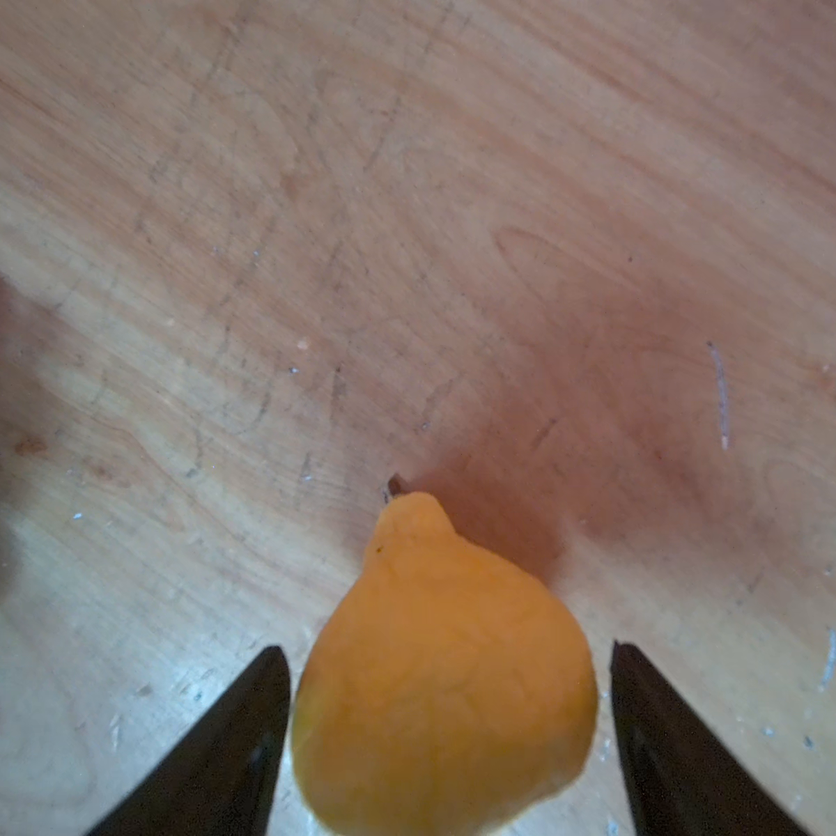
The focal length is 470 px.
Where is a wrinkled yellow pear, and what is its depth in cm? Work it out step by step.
Position in the image: (446, 701)
Edge pixels: (321, 632), (582, 766)
Span in the image = sqrt((582 - 321)^2 + (766 - 632)^2) = 293 px
Actual span: about 4.8 cm
Depth = focal length * actual span / span in the image = 470 * 4.8 / 293 = 7.7 cm
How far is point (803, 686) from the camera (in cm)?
11.5
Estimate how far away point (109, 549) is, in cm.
12.8
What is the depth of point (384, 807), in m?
0.071
